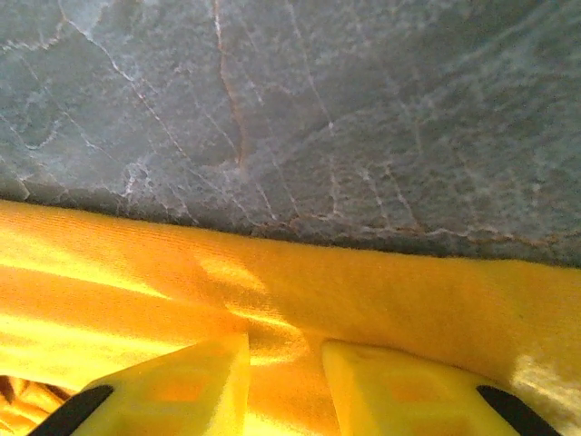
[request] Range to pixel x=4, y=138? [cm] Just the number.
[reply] 9.4
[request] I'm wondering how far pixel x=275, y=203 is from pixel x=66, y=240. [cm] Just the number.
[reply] 6.5
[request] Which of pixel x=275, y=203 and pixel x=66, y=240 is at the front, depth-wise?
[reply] pixel x=275, y=203
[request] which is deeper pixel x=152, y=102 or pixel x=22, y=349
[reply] pixel x=22, y=349
